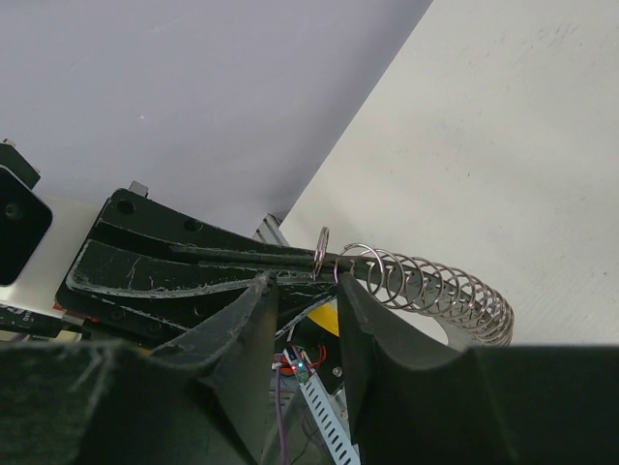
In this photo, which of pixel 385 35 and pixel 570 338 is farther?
pixel 385 35

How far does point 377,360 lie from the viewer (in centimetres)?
6.8

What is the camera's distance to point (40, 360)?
3.3cm

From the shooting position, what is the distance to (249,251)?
0.176 m

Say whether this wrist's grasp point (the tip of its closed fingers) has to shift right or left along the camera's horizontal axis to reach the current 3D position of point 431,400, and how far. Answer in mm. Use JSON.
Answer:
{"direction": "right", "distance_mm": 16}

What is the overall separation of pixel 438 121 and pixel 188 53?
0.407m

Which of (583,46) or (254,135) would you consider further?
(254,135)

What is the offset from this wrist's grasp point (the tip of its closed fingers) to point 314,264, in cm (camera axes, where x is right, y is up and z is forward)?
(0.3, 0.5, 1.6)

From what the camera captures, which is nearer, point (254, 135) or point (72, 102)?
point (72, 102)

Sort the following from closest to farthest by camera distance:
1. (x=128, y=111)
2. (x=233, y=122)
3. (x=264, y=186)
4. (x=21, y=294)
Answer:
(x=21, y=294)
(x=128, y=111)
(x=233, y=122)
(x=264, y=186)

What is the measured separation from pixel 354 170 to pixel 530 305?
1.196ft

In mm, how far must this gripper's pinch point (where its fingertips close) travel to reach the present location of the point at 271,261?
28

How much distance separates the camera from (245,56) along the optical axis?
636 mm

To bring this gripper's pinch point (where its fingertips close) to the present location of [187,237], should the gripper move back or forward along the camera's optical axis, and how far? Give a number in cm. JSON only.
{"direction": "forward", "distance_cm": 3.2}

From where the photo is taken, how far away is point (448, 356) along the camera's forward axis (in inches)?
2.75

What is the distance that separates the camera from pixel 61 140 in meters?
0.584

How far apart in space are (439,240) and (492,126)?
0.537 ft

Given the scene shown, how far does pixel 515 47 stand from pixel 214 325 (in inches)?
22.64

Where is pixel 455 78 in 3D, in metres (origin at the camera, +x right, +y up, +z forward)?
(0.216, 0.234, 0.560)

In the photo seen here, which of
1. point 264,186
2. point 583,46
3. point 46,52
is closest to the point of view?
point 583,46

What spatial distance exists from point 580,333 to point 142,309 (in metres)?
0.373

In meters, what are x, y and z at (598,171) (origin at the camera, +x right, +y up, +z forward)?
(0.292, 0.064, 0.378)

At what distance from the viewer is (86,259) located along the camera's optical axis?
165 millimetres

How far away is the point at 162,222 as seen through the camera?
0.599 feet

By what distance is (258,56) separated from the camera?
2.117 feet

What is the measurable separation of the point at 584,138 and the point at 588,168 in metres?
0.037

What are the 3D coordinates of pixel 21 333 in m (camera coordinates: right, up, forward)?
(-0.174, -0.059, 0.224)
